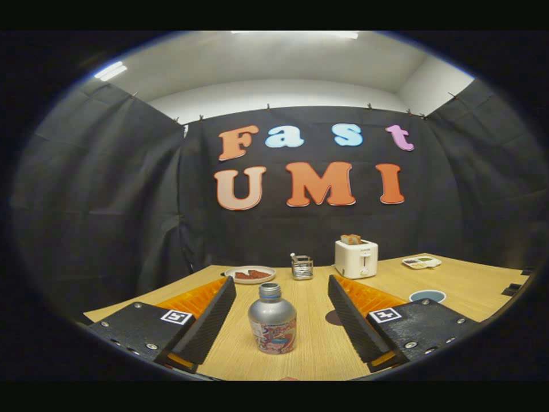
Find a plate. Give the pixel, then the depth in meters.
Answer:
(250, 275), 0.797 meters

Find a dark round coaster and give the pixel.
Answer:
[333, 317]

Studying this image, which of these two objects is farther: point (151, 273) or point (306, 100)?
point (306, 100)

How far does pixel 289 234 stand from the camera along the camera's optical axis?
105.8 centimetres

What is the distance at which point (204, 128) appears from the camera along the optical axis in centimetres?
123.5

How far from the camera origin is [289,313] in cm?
24.6

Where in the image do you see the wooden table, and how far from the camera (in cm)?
(317, 349), 23.9 cm

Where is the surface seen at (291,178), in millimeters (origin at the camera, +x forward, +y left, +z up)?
(1083, -98, 187)

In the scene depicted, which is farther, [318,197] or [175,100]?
[175,100]

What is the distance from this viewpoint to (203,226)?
117.1 centimetres

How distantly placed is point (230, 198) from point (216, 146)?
440mm

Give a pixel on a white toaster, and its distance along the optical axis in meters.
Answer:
(355, 258), 0.638 meters

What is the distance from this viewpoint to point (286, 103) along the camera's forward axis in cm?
130.1

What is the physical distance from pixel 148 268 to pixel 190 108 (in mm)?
1563

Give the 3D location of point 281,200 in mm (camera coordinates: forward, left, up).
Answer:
(1083, -38, 36)

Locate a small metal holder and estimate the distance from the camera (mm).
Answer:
(302, 267), 755 mm

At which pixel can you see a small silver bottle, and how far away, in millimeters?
(273,321), 234 millimeters

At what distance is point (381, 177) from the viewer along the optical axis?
3.191 feet

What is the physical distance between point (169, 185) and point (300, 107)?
1.09 metres

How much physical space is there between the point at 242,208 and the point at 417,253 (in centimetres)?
114.4

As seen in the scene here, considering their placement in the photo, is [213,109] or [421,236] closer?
[421,236]

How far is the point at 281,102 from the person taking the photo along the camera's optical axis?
1311mm

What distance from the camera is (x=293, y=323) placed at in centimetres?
24.7
